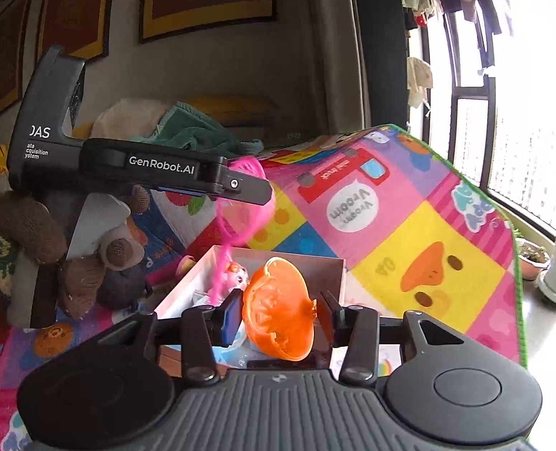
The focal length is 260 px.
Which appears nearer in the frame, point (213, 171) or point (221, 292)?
point (213, 171)

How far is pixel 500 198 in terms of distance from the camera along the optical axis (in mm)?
1733

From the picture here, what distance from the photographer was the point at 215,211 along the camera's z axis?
0.433 metres

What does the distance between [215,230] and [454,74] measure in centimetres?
320.3

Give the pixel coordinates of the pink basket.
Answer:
(244,208)

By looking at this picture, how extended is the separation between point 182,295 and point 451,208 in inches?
18.15

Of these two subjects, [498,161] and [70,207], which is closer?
[70,207]

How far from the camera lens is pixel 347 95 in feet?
2.075

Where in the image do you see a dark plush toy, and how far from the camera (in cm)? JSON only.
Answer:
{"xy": [120, 284], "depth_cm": 33.3}

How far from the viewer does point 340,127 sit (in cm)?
68.0

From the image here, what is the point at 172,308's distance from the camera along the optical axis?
0.293m

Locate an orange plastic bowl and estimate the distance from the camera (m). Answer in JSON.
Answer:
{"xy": [279, 309], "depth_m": 0.130}

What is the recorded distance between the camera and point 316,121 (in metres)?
0.812

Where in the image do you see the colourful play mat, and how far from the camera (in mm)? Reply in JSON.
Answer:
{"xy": [419, 241], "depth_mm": 392}

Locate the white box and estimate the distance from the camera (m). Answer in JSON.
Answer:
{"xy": [333, 273], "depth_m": 0.356}

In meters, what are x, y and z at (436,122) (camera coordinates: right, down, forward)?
(1.953, -1.282, 2.714)

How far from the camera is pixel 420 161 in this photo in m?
0.449

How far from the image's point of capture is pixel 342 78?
2.030 feet

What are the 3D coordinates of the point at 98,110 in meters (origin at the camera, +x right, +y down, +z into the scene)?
(-0.967, -0.629, 1.114)

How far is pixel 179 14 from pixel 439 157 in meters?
1.296

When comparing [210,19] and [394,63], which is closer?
[394,63]

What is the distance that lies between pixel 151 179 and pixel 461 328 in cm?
39.1
